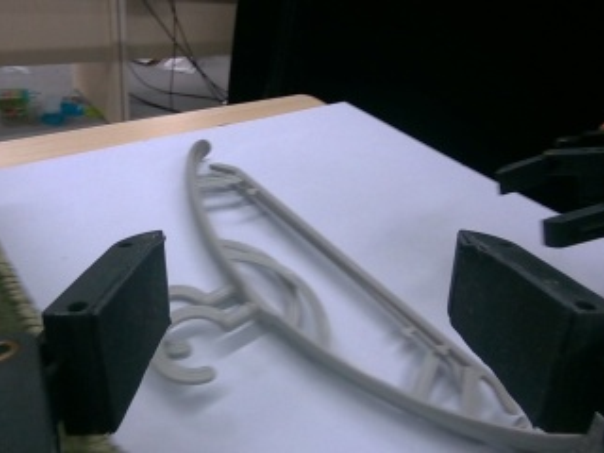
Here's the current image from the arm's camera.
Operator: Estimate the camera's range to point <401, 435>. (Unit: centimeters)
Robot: 28.0 cm
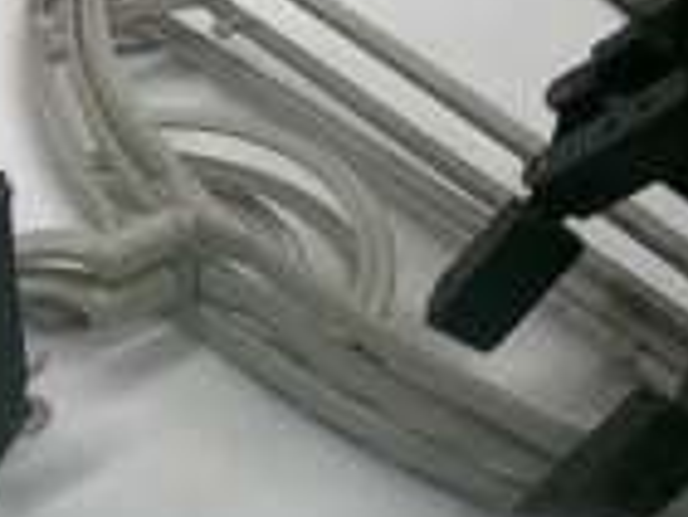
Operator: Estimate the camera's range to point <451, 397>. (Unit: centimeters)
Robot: 26.6 cm
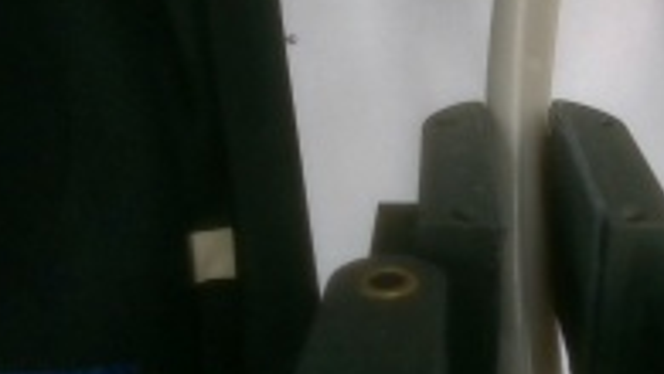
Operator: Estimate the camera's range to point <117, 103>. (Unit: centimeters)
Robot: 27.9 cm
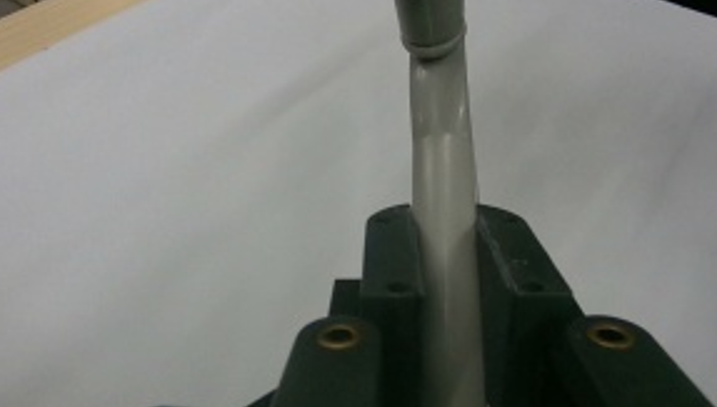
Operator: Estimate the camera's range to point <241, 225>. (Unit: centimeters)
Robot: 31.8 cm
